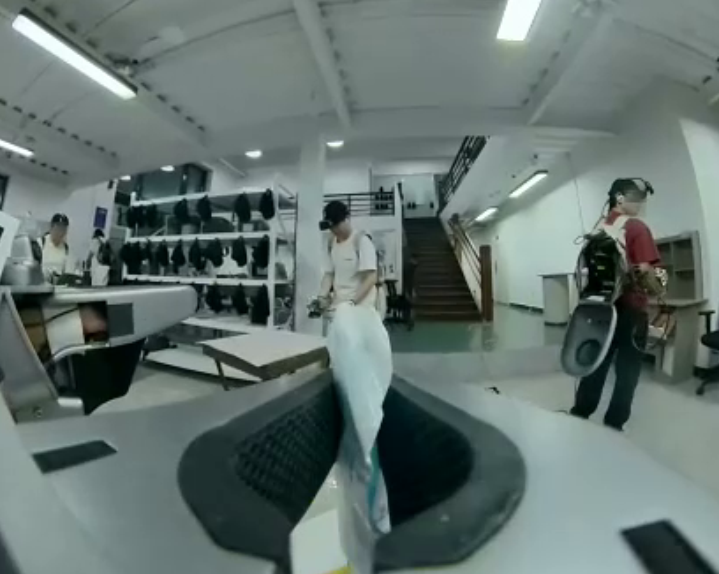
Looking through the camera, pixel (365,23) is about 131 centimetres away.
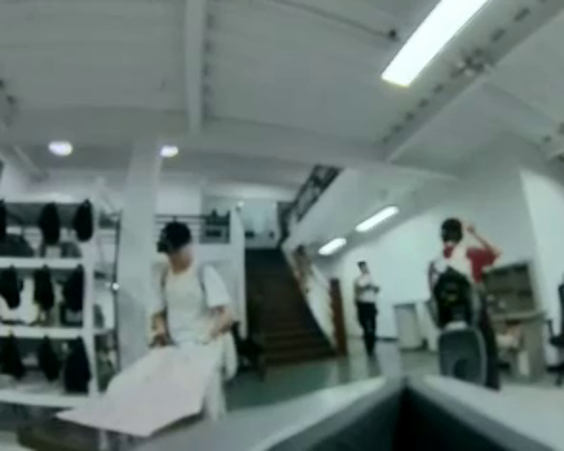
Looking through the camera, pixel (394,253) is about 460 centimetres away.
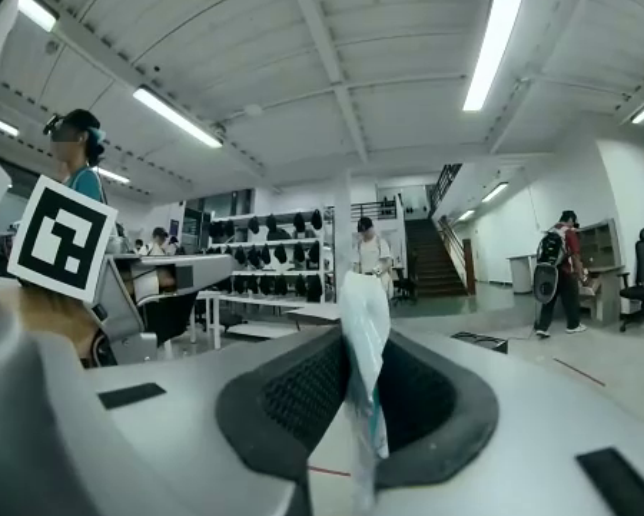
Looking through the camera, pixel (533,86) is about 104 centimetres away.
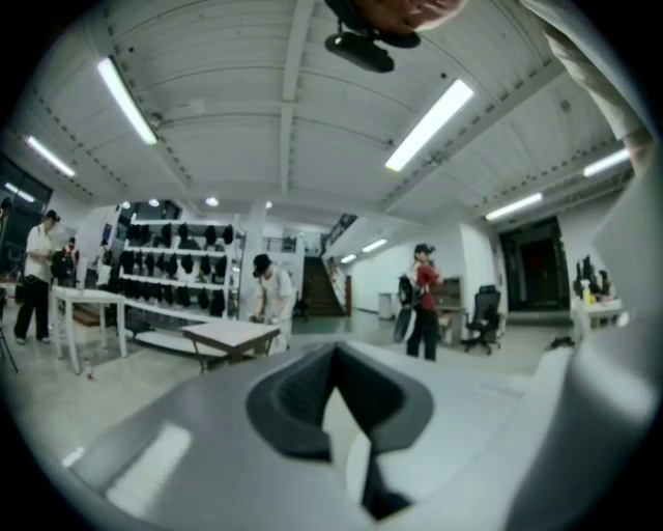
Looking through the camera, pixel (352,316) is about 424 centimetres away.
